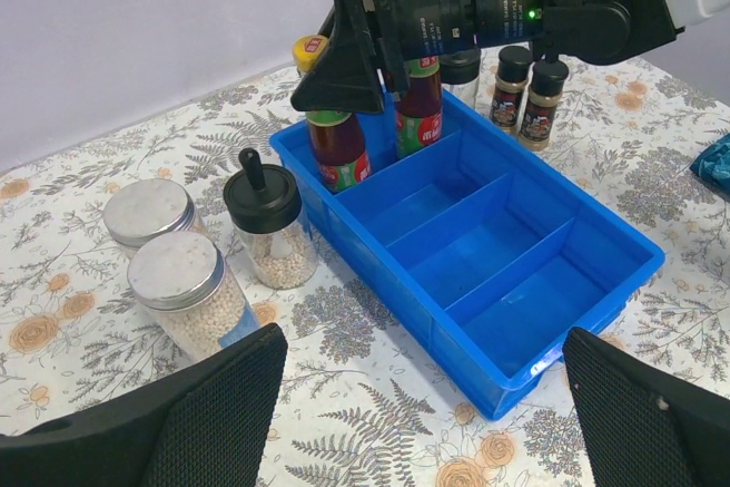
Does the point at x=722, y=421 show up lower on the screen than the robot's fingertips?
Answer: Yes.
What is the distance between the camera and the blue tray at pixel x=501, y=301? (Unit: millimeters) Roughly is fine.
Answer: 473 millimeters.
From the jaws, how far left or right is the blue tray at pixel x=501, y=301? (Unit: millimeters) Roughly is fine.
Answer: 69 millimeters to the right.
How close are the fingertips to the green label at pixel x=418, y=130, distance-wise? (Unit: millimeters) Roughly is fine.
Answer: 401 millimeters.
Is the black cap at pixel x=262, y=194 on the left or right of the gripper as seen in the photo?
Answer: Left.
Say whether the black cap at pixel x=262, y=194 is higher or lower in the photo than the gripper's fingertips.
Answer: Higher.
